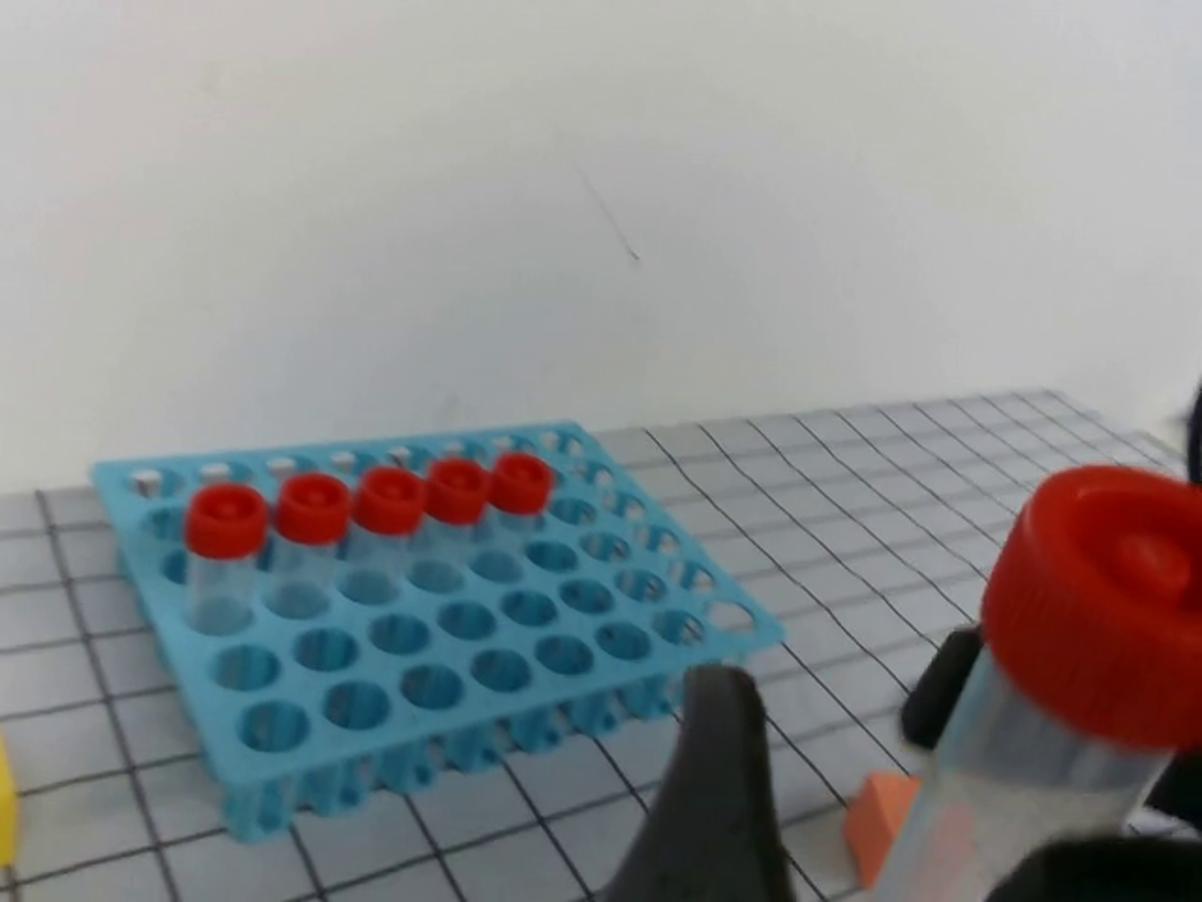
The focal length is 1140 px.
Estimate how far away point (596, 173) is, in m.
0.646
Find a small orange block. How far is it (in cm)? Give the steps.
Pixel: (881, 824)
Edges: (853, 861), (895, 773)
Apparent span = sqrt((895 - 853)^2 + (861 - 773)^2) = 98 px
Physical span: about 4.3 cm
Depth = focal length * physical span / apparent span = 1140 * 4.3 / 98 = 50.0 cm
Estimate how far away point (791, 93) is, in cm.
68.5
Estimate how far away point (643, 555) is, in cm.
57.4
